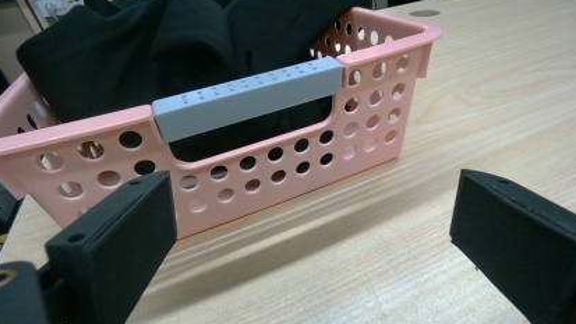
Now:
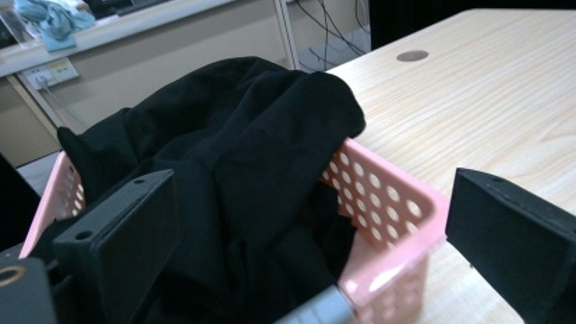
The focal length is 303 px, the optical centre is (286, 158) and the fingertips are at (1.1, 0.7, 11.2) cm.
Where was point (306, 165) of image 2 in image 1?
[314, 18]
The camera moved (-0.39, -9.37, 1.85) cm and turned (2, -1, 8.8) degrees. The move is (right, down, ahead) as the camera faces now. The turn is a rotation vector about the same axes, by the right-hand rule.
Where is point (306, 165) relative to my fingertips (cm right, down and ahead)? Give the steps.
Match in image 1: (314, 18)
Lens distortion: small
With the camera's turn undone = (314, 18) rotated by (-2, 1, -8.8) degrees = (298, 27)
Shift in y = 27 − 165 = -138 px
Pixels from centre = 27 − 158 = -131 px
Depth = (focal length × move down − pixels from centre × move ahead) / shift = (303 × (-9.37) − (-131) × 1.85) / (-138) = (-2839.11 − (-242.35)) / (-138) = -2596.76 / (-138) = 18.8 cm
Right of the camera = (x − centre x) × depth / focal length = (306 − 286) × 18.8 / 303 = 1.2 cm
Down from the camera = (y − centre y) × depth / focal length = (165 − 158) × 18.8 / 303 = 0.4 cm
Offset = (right, down, depth) − fingertips = (1.2, 0.4, 18.8) − (1.1, 0.7, 11.2) = (0.1, -0.3, 7.6) cm
Is that point where the fingertips would close? no
